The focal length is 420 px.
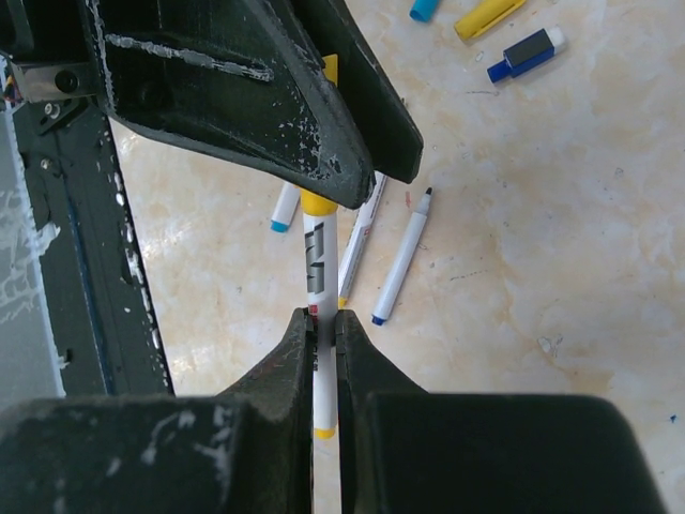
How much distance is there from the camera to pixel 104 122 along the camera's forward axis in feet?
1.225

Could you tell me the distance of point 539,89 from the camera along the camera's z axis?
0.753 feet

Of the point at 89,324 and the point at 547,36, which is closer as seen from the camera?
the point at 547,36

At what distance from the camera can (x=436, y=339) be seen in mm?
247

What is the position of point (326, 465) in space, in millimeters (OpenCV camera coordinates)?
(-10, 133, 271)

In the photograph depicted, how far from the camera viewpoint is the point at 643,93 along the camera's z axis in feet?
0.689

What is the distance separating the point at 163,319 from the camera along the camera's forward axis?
0.334 m

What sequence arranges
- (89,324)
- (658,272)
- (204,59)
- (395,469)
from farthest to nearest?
(89,324) → (658,272) → (204,59) → (395,469)

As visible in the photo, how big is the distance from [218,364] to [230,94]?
24.5 cm

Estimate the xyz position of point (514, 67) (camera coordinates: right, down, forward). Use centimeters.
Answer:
(9.3, -10.4, 22.4)

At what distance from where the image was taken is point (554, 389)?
220 millimetres

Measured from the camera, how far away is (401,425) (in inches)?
1.31

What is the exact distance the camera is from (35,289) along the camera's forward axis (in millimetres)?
393

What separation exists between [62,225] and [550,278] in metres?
0.404

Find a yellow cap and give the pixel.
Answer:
(318,203)

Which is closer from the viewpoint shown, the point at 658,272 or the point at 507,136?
the point at 658,272

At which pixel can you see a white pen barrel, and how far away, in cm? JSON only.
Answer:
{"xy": [320, 257], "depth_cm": 12.9}

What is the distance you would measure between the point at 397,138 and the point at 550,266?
0.509ft
